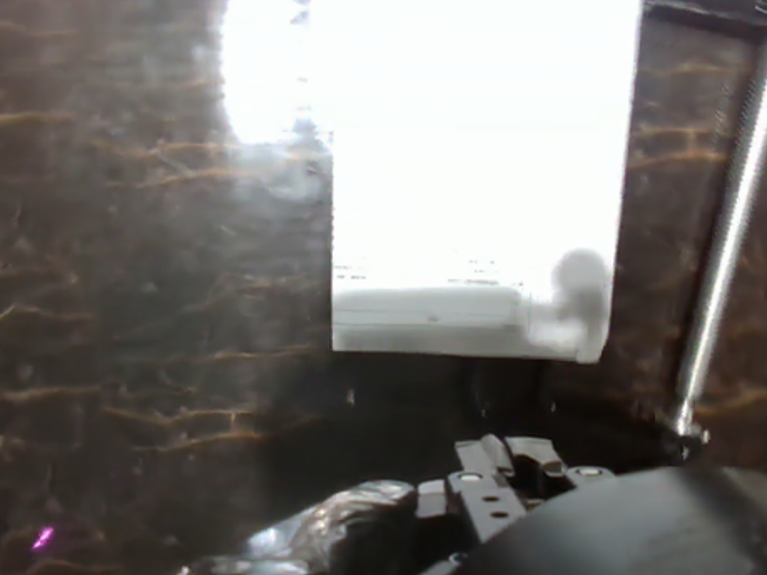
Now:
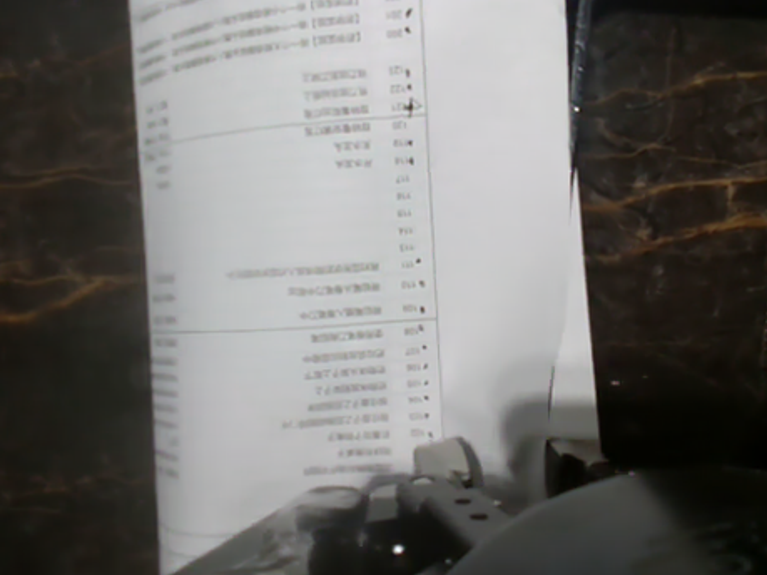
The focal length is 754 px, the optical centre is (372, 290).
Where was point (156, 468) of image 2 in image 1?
[333, 274]
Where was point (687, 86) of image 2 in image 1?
[679, 70]
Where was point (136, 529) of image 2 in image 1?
[316, 309]
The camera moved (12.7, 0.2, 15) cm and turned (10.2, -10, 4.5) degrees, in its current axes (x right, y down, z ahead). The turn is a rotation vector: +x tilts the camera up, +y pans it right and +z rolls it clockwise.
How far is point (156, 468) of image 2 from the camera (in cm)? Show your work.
Match in image 1: (333, 274)
Lens distortion: small
Without the rotation = (333, 274) rotated by (-10.2, 10, -4.5) degrees = (470, 408)
Parallax in x = 470 - 156 = 314 px
Pixels from centre = 470 - 372 = 98 px
Depth = (focal length × move right - pixels from centre × move ahead) / parallax = (754 × 12.7 - 98 × 15) / 314 = (9575.8 - 1470) / 314 = 8105.8 / 314 = 25.8 cm
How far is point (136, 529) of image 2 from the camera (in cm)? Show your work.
Match in image 1: (316, 309)
Lens distortion: small
Without the rotation = (316, 309) rotated by (-10.2, 10, -4.5) degrees = (455, 445)
Parallax in x = 455 - 136 = 319 px
Pixels from centre = 455 - 372 = 83 px
Depth = (focal length × move right - pixels from centre × move ahead) / parallax = (754 × 12.7 - 83 × 15) / 319 = (9575.8 - 1245) / 319 = 8330.8 / 319 = 26.1 cm
